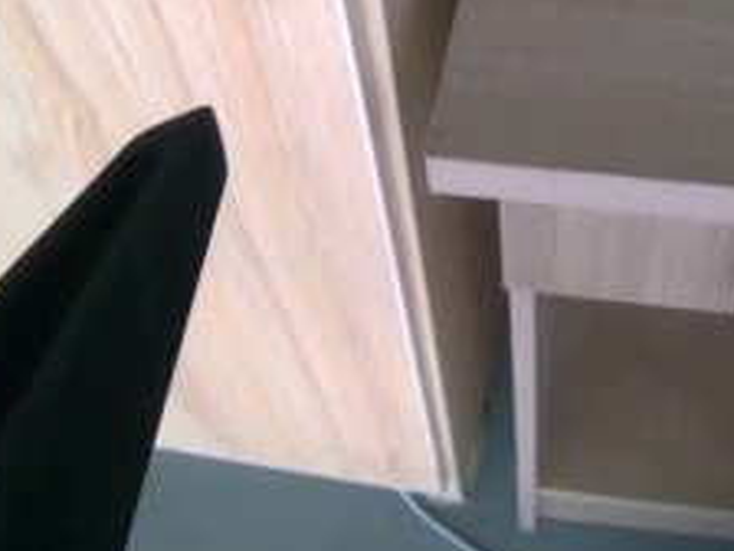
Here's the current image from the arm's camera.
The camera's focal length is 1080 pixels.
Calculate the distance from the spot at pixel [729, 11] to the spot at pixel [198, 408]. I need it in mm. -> 596
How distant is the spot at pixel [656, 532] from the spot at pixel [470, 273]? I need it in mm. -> 408
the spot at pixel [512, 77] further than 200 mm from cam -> Yes.
